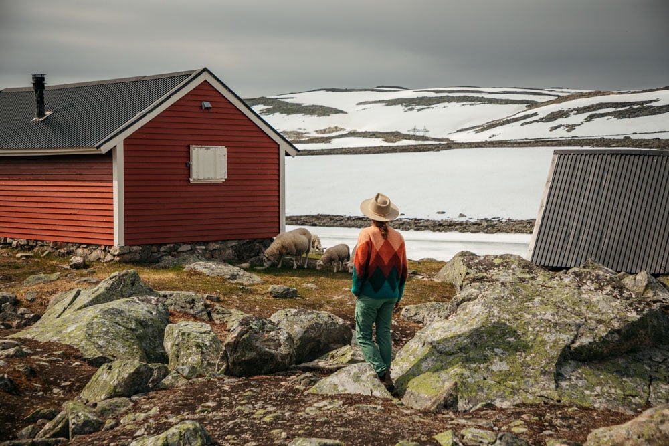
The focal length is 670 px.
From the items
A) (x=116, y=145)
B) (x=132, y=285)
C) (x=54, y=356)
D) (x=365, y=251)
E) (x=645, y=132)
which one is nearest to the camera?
(x=365, y=251)

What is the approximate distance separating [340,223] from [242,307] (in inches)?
970

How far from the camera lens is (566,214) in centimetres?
1617

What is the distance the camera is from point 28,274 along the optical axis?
18438 millimetres

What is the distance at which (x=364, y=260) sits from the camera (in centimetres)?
800

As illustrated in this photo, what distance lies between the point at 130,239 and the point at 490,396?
1451cm

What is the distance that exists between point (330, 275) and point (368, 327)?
38.9ft

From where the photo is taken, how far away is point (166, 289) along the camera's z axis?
15.3 m

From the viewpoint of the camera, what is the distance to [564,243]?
16.0 m

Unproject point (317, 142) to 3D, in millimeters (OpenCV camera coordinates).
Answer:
(-2031, -9556, 79875)

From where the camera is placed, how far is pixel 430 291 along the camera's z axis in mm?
17938

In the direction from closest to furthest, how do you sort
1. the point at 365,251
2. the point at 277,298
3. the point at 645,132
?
the point at 365,251, the point at 277,298, the point at 645,132

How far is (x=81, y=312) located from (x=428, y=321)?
20.8 feet

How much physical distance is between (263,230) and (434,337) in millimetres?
14761

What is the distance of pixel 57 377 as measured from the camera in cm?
891

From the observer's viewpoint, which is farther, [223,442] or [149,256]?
[149,256]

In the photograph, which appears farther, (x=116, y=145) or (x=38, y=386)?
(x=116, y=145)

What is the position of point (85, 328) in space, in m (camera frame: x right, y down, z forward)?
(-3.78, 1.60, 10.19)

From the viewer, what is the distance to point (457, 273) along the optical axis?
16250 mm

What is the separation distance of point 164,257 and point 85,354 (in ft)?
34.8

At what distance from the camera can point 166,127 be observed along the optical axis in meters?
20.1

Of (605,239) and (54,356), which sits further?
(605,239)

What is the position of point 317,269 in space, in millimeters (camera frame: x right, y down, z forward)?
(-532, 1461, 20938)
